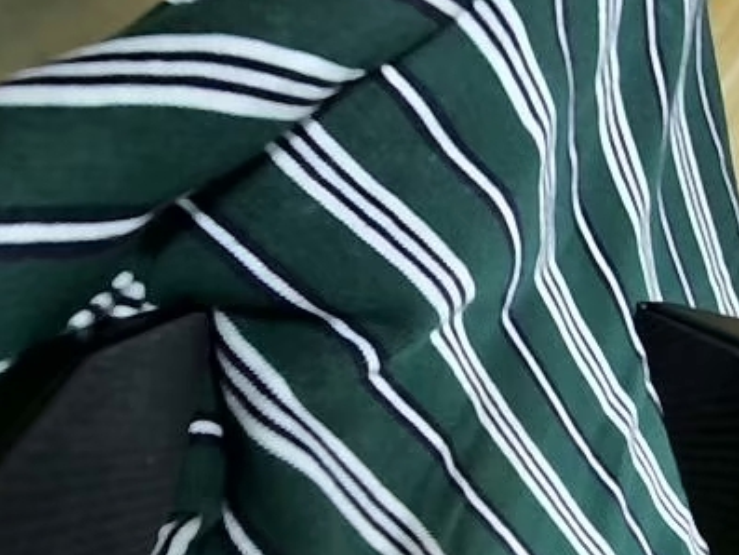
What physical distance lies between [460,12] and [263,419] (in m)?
0.08

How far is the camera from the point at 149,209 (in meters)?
0.08

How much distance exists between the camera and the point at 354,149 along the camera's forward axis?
0.10 m

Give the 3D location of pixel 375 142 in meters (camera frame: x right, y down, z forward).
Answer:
(0.001, -0.023, 0.098)

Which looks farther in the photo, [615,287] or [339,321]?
[615,287]

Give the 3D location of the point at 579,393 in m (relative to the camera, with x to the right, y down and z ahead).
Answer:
(0.059, 0.033, 0.155)

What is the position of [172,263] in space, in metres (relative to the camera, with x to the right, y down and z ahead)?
(-0.029, -0.002, 0.086)

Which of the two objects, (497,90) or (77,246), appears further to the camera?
(497,90)

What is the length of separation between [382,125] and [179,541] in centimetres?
7.8

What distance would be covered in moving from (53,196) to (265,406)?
47 mm

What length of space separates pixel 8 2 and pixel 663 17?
0.499 ft

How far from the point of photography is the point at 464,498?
131mm

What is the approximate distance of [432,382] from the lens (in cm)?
11.9

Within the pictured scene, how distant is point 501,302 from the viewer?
129mm

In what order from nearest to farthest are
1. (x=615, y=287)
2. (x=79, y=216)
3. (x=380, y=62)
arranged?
(x=79, y=216)
(x=380, y=62)
(x=615, y=287)

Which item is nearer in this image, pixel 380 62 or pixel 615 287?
pixel 380 62

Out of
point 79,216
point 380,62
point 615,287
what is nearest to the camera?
point 79,216

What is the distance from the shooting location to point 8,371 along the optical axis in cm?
7.2

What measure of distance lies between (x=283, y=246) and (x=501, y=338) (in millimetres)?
64

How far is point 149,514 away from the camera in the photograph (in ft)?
0.27

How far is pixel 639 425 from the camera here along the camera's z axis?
173 mm

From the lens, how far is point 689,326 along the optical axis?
77mm

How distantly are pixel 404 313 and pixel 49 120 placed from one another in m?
0.06
